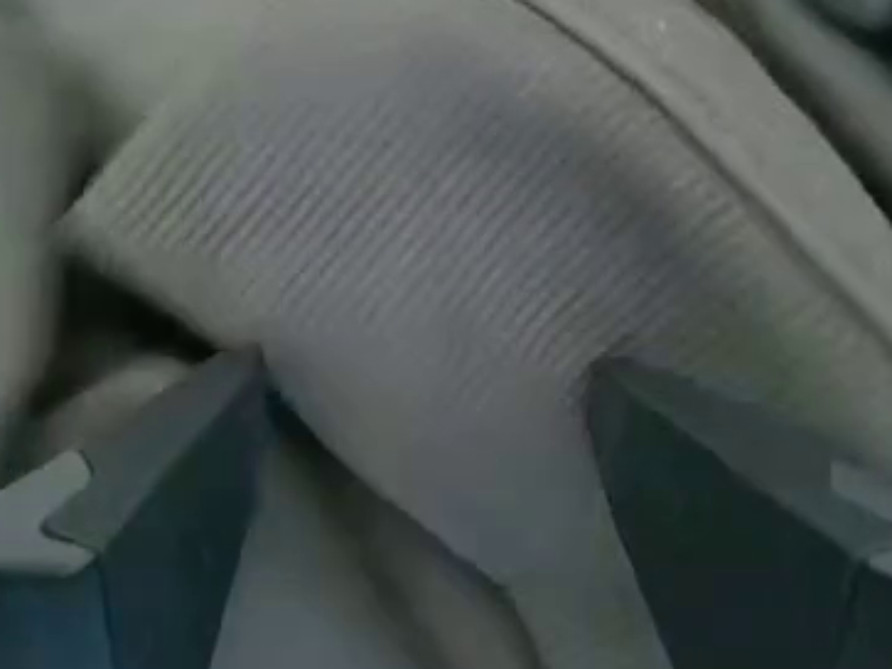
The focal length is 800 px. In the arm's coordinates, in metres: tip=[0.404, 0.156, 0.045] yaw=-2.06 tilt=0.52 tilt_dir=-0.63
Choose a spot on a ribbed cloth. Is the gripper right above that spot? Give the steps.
Ribbed cloth: pixel (433, 264)
Spot straight below the gripper: (437, 401)
Offset right in the image ~ -0.001 m
Offset up in the image ~ 0.017 m
Image right, in the arm's axes = (cos(yaw), sin(yaw)) = (cos(-2.06), sin(-2.06)) = (-0.470, -0.883)
Image up, in the arm's axes = (-sin(yaw), cos(yaw)) = (0.883, -0.470)
Move = offset right * image right + offset up * image up = -0.001 * (-0.470, -0.883) + 0.017 * (0.883, -0.470) = (0.015, -0.007) m
Target = tip + move = (0.404, 0.156) + (0.015, -0.007) = (0.419, 0.149) m
Distance to move = sqrt(0.015**2 + (-0.007)**2) = 0.017 m
Lined up (within 0.02 m)? 0.017 < 0.02, so yes
